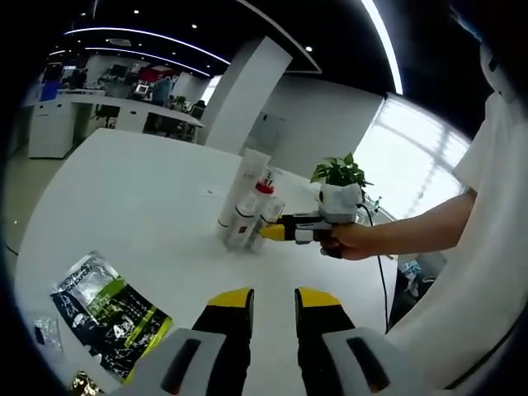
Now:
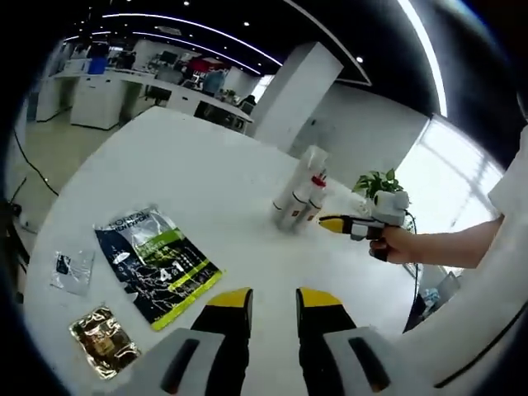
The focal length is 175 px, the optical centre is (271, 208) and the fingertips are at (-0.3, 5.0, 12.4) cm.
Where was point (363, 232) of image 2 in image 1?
[308, 236]
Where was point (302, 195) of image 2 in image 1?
[246, 209]
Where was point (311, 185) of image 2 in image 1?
[255, 194]
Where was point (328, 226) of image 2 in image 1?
[270, 235]
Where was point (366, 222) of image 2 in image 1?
[312, 224]
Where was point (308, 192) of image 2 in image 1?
[252, 204]
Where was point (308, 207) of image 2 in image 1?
[257, 220]
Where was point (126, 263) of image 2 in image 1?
[83, 325]
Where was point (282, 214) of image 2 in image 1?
[229, 232]
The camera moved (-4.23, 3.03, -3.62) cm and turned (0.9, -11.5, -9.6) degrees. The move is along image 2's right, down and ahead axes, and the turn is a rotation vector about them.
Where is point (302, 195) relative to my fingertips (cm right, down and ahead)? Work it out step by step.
In image 1: (246, 209)
Lens distortion: small
Without the rotation = (246, 209) rotated by (-0.9, 11.5, 9.6) degrees = (281, 211)
Parallax in x = 281 - 302 = -21 px
Pixels from centre = 281 - 271 = 10 px
Depth = (focal length * move right - pixels from centre * move ahead) / parallax = (175 * (-4.23) - 10 * (-3.62)) / (-21) = (-740.25 - (-36.2)) / (-21) = -704.05 / (-21) = 33.5 cm
Right of the camera = (x - centre x) * depth / focal length = (302 - 271) * 33.5 / 175 = 5.9 cm
Down from the camera = (y - centre y) * depth / focal length = (195 - 208) * 33.5 / 175 = -2.5 cm
From the fingertips = (right, down, depth) - fingertips = (5.9, -2.5, 33.5) - (-0.3, 5.0, 12.4) = (6.2, -7.5, 21.1) cm
Would the fingertips close on that exact spot? no
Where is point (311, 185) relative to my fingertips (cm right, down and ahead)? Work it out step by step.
In image 1: (255, 194)
Lens distortion: small
Without the rotation = (255, 194) rotated by (-0.9, 11.5, 9.6) degrees = (292, 197)
Parallax in x = 292 - 311 = -19 px
Pixels from centre = 292 - 271 = 21 px
Depth = (focal length * move right - pixels from centre * move ahead) / parallax = (175 * (-4.23) - 21 * (-3.62)) / (-19) = (-740.25 - (-76.02)) / (-19) = -664.23 / (-19) = 35.0 cm
Right of the camera: about 8.1 cm
Down from the camera: about -4.8 cm
From the fingertips = (right, down, depth) - fingertips = (8.1, -4.8, 35.0) - (-0.3, 5.0, 12.4) = (8.4, -9.8, 22.6) cm
Would the fingertips close on that exact spot? no
